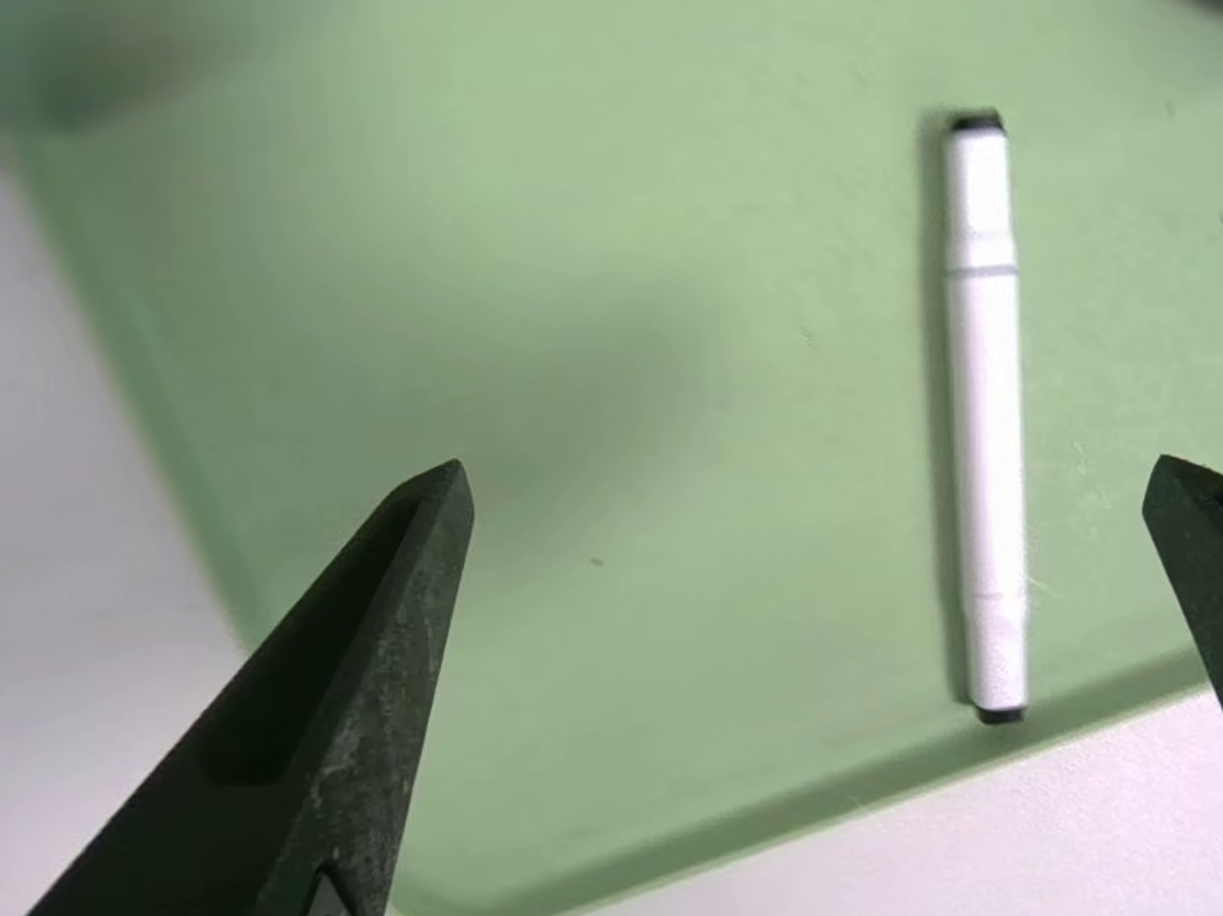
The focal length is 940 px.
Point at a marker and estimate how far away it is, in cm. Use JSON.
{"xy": [985, 418], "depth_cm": 22.7}
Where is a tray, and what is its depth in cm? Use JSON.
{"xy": [396, 363], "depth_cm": 23.1}
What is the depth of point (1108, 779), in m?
0.260
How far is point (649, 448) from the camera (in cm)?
23.8
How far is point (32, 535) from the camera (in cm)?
23.7
